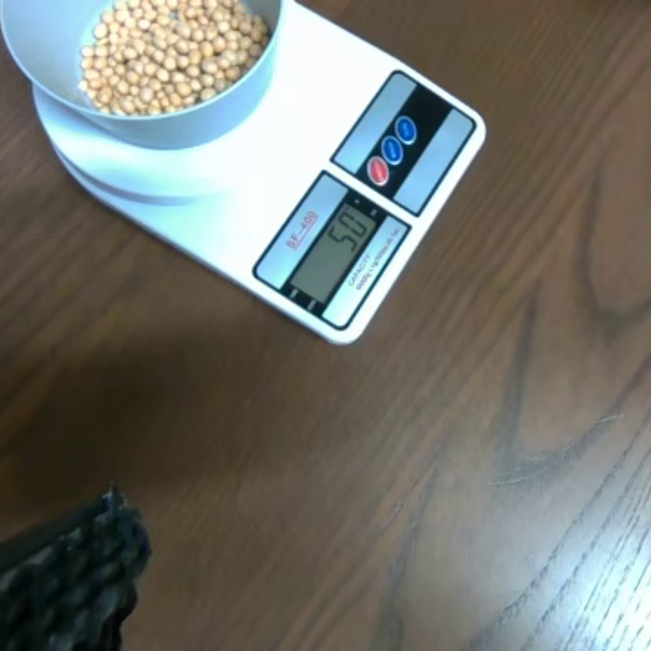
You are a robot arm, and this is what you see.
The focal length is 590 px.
Q: How far away from the viewer does the scale at (358,181) sit, in inches? Just the number.
A: 12.2
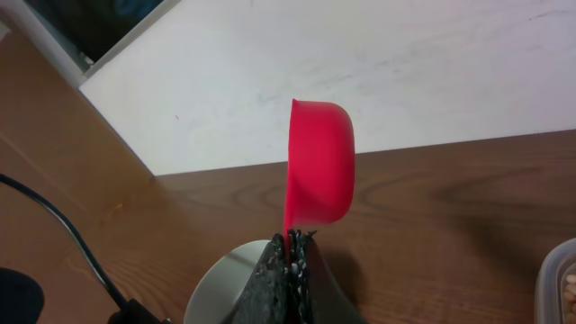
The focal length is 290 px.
Q: How far away from the viewer does the scoop at (319,166) sit, in inches? Just the number.
A: 3.8
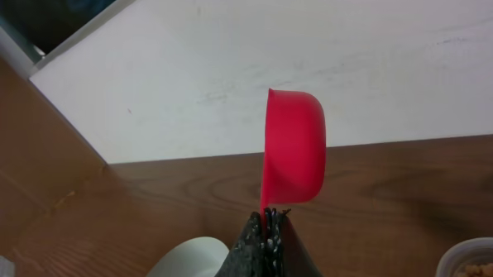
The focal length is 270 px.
Q: How far away from the viewer does the red scoop at (294,146) sit, in inches? Just the number.
A: 3.9
